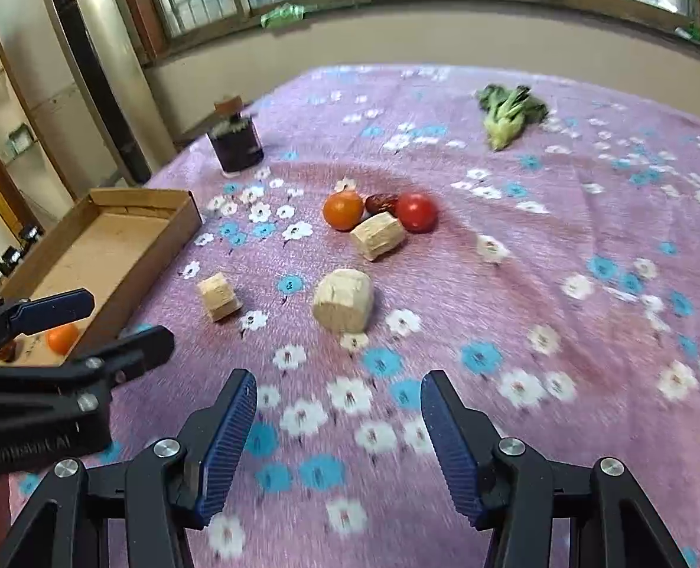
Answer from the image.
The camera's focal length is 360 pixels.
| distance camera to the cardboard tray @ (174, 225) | 30.4 centimetres |
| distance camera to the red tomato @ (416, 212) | 26.0 centimetres |
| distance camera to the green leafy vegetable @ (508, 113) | 35.1 centimetres |
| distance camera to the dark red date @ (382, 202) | 28.1 centimetres |
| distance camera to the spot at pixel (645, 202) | 25.3 centimetres |
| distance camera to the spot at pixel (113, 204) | 37.5 centimetres |
